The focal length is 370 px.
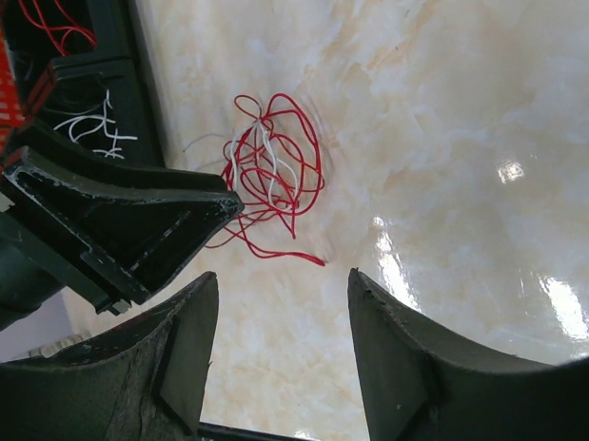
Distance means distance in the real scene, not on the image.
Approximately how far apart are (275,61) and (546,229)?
0.646 ft

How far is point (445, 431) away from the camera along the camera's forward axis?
0.203ft

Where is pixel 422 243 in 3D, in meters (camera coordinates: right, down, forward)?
(0.074, 0.013, 0.213)

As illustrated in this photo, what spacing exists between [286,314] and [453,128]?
188 millimetres

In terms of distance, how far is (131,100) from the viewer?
0.348 meters

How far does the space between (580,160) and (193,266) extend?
332mm

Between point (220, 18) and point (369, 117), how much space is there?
0.521ft

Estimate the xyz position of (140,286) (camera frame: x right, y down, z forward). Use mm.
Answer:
(-87, 37, 209)

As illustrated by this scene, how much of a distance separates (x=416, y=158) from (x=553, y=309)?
0.100 m

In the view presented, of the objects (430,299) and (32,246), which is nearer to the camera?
(32,246)

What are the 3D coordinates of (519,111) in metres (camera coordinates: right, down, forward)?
(0.103, -0.050, 0.171)

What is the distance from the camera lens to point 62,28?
0.441 metres

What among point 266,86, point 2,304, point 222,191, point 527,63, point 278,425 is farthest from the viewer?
point 278,425

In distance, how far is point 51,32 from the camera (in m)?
0.453

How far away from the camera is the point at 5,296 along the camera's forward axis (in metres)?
0.186

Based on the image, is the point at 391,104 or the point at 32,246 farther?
the point at 391,104

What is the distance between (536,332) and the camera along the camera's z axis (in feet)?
0.596

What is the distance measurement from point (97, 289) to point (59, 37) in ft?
1.362

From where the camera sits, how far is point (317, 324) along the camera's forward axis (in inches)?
11.09

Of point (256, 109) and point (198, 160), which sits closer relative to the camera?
point (256, 109)

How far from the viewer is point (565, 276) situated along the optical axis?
6.66 inches

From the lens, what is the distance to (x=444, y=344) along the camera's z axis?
78 mm

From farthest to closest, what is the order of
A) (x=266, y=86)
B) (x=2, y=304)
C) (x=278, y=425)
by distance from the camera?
(x=278, y=425) → (x=266, y=86) → (x=2, y=304)
